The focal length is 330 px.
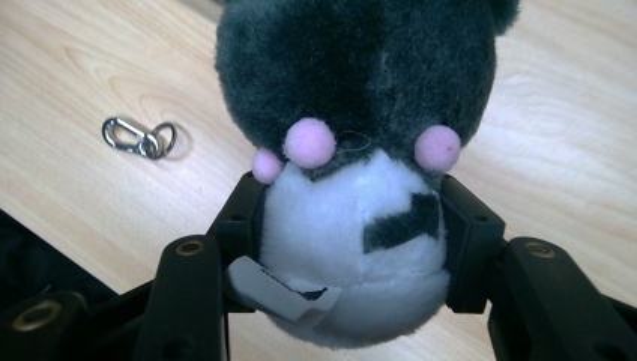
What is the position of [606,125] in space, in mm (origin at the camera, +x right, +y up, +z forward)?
(190, 36, 213)

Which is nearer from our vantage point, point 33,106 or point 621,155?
point 621,155

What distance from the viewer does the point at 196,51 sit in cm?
24.5

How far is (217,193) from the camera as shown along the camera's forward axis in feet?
0.80

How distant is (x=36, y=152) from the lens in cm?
26.1

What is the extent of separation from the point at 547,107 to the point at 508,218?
0.08 metres

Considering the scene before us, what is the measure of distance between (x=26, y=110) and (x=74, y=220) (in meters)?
0.10

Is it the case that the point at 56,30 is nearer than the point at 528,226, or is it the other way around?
the point at 528,226

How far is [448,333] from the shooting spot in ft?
0.74

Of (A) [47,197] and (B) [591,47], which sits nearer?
(B) [591,47]

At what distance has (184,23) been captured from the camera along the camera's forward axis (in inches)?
9.70

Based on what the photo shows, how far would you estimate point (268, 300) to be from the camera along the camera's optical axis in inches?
2.56

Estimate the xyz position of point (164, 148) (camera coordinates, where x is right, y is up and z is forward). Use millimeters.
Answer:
(-117, 24, 248)

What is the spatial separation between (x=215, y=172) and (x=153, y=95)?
7.7 cm

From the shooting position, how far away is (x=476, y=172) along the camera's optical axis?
22.3cm

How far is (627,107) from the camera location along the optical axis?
0.21 m
